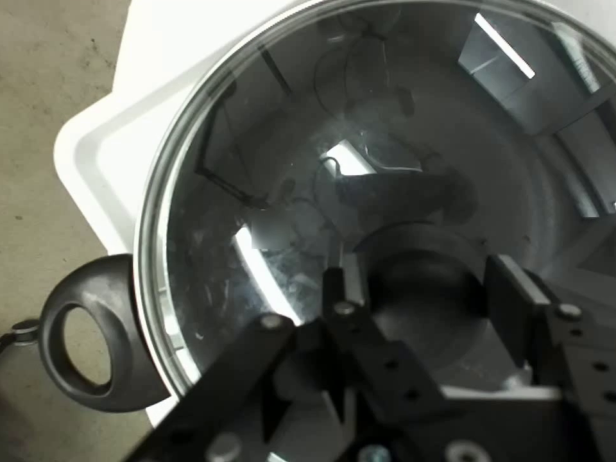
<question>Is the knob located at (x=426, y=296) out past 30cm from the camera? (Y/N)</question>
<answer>N</answer>
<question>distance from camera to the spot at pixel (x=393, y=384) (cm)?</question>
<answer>9.0</answer>
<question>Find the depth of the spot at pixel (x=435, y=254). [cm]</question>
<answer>16.8</answer>
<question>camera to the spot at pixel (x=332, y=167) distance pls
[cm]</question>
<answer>22.2</answer>
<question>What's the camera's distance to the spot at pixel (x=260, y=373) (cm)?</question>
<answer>9.9</answer>
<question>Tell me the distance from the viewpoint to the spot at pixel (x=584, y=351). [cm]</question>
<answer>9.8</answer>
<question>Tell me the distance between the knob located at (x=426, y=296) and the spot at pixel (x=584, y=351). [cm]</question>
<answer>6.7</answer>
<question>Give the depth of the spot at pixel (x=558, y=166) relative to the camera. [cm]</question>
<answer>21.5</answer>
